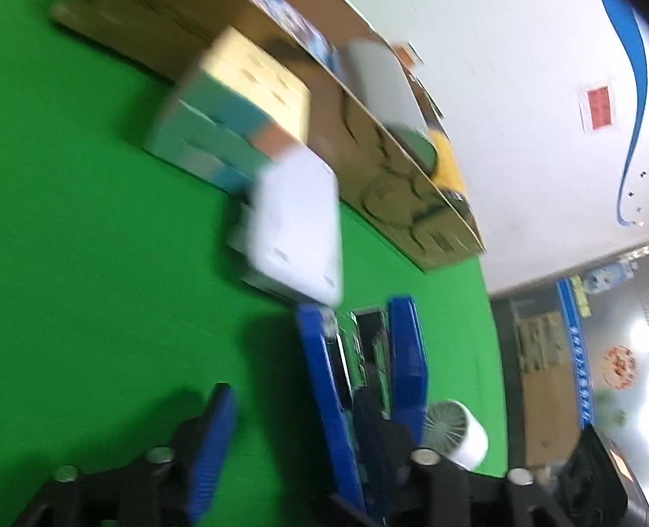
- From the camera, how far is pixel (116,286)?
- 10.6 centimeters.
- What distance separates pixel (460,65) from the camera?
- 87.9 centimeters.
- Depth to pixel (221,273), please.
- 14.9 centimeters.
